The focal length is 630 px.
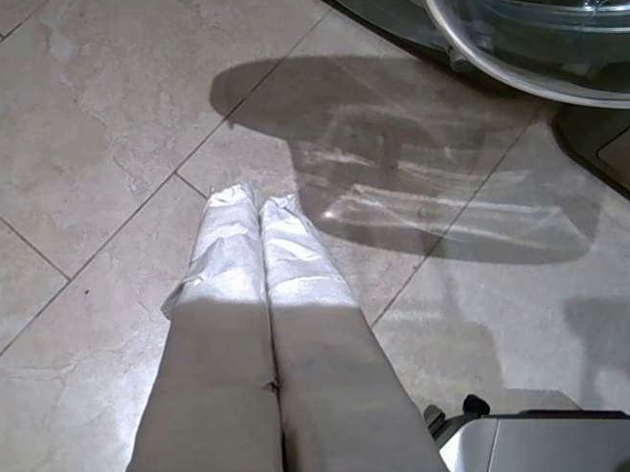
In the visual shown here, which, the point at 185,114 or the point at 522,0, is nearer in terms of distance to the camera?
the point at 522,0

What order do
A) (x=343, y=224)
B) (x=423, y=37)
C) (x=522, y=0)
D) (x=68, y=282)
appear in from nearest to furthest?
(x=522, y=0)
(x=423, y=37)
(x=68, y=282)
(x=343, y=224)

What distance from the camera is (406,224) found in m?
0.906

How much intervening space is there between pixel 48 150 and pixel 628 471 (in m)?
0.763

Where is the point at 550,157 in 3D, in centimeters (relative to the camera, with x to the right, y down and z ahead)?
(33.0, -11.4, 97.9)

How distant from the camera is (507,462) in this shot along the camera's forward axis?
0.568 metres

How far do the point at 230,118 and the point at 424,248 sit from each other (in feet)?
1.076

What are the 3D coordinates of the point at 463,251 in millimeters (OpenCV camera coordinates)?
(195, 21, 907)

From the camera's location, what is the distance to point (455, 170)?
3.106 feet

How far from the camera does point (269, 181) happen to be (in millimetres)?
891

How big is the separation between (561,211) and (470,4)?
0.532 m

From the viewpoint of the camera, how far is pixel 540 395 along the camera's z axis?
0.861m

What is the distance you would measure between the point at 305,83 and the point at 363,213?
21.9 centimetres

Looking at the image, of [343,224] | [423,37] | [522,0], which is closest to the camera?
[522,0]

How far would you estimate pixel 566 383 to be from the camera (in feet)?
2.860

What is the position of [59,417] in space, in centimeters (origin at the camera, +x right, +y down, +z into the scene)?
(-31.8, 22.7, 73.8)

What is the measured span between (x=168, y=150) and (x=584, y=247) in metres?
0.591

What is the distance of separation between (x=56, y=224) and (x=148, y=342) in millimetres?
208

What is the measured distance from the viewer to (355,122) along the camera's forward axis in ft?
3.098

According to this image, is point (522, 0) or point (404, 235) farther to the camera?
point (404, 235)

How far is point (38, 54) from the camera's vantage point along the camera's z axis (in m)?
0.892

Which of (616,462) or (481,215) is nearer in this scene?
(616,462)

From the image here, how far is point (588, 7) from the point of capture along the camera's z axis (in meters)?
0.538
